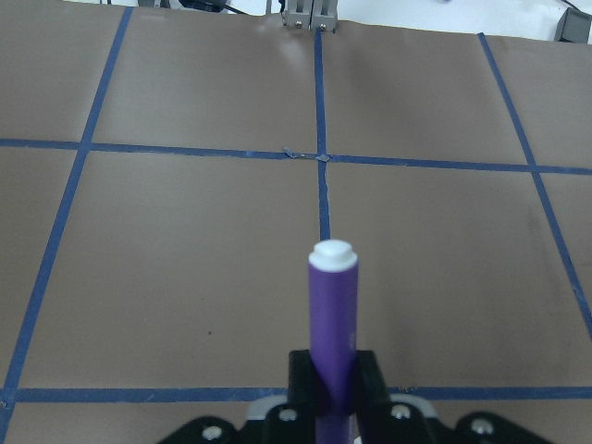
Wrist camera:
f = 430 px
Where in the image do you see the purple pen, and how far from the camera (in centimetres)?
333,342, 13.8 cm

